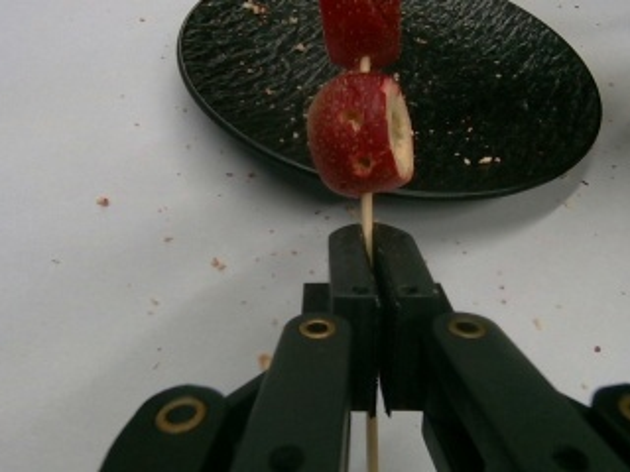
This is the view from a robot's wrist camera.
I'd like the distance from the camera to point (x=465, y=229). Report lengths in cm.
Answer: About 17.5cm from the camera.
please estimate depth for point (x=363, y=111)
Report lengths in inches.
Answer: Estimated at 3.3in.
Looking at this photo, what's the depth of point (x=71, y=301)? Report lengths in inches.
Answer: It's 5.6in away.
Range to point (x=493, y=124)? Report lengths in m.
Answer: That's 0.201m.
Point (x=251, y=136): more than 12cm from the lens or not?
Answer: Yes
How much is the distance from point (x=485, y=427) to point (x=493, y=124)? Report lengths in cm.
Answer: Looks like 17.9cm.
